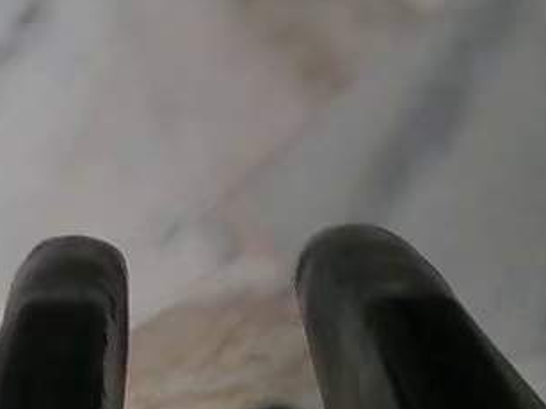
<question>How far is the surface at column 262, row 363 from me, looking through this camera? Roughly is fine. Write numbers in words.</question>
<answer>twenty-five inches</answer>
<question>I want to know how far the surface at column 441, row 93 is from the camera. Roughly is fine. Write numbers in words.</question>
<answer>twenty-six inches</answer>
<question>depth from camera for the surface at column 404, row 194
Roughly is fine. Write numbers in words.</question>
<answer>twenty-six inches</answer>
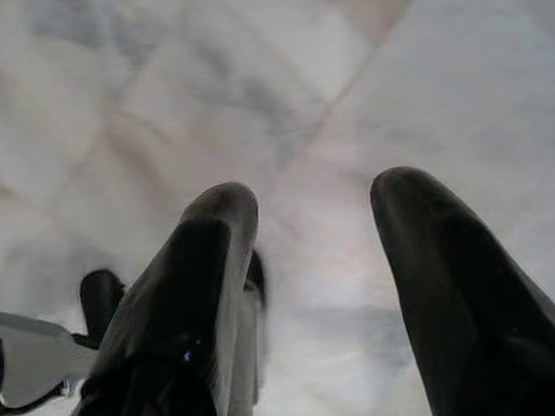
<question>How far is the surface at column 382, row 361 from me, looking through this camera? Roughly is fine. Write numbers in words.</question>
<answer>twenty-five inches</answer>
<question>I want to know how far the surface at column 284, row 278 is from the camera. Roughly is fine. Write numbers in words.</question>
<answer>twenty-six inches</answer>
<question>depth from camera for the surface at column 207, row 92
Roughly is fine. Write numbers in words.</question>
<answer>twenty-five inches</answer>
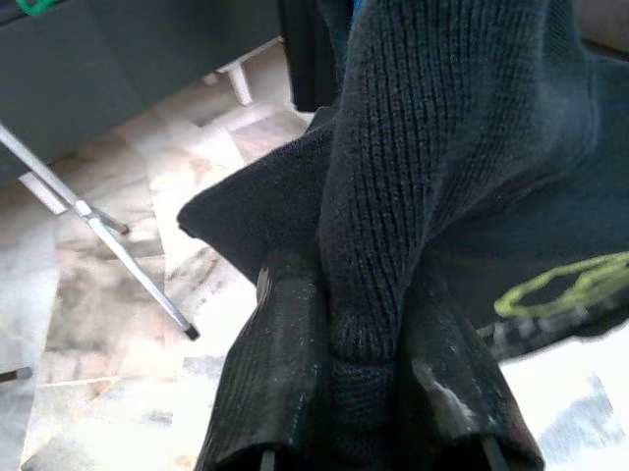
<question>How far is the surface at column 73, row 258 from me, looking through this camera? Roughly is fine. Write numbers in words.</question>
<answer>forty-six inches</answer>
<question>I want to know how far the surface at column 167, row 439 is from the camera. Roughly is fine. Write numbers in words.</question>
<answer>thirty-two inches</answer>
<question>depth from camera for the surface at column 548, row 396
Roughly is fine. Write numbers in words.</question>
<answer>thirty-two inches</answer>
